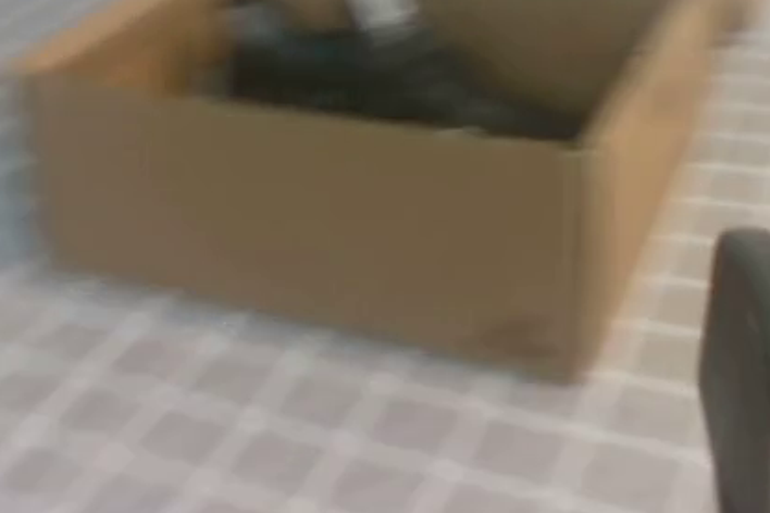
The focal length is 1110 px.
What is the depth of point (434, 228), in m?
0.495
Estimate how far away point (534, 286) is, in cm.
48.4
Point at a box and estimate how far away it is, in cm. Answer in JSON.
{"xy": [487, 249], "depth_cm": 48.6}
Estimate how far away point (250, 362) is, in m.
0.532
